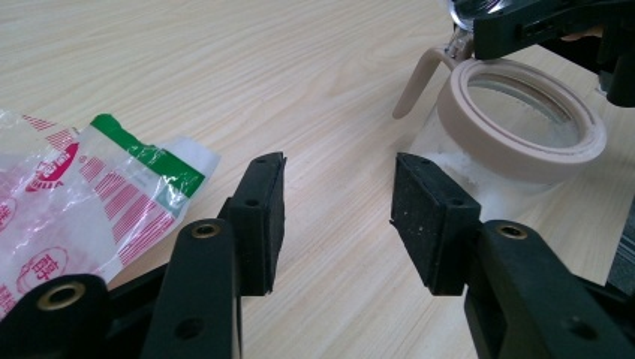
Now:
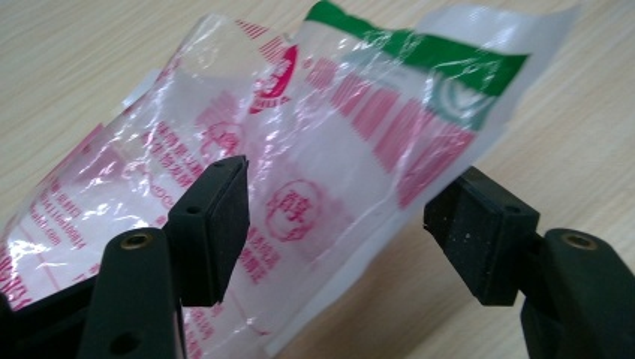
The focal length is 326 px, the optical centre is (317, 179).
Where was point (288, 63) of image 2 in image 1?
[68, 156]
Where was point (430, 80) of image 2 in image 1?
[159, 183]
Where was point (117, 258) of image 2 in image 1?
on the gripper
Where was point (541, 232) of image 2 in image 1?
hidden
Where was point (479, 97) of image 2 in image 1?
[182, 198]
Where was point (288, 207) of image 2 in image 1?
[40, 268]
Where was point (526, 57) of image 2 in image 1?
[204, 177]
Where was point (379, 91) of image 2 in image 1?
[127, 187]
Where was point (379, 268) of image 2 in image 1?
hidden
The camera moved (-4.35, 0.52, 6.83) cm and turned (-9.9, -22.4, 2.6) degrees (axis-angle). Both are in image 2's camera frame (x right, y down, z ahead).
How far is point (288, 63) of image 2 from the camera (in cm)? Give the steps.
Same point in image 1: (68, 156)
Lens distortion: small
With the camera's turn undone = (68, 156) rotated by (9.9, 22.4, -2.6) degrees = (225, 114)
Shift in x = 225 - 288 = -63 px
Pixels from centre = 225 - 317 = -92 px
Depth = (focal length * move right - pixels from centre * move ahead) / shift = (326 * (-4.35) - (-92) * 6.83) / (-63) = (-1418.1 - (-628.36)) / (-63) = -789.74 / (-63) = 12.5 cm
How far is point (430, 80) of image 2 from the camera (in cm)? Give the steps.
Same point in image 1: (159, 183)
Lens distortion: small
With the camera's turn undone = (159, 183) rotated by (9.9, 22.4, -2.6) degrees = (296, 132)
Shift in x = 296 - 430 = -134 px
Pixels from centre = 296 - 317 = -21 px
Depth = (focal length * move right - pixels from centre * move ahead) / shift = (326 * (-4.35) - (-21) * 6.83) / (-134) = (-1418.1 - (-143.43)) / (-134) = -1274.67 / (-134) = 9.5 cm
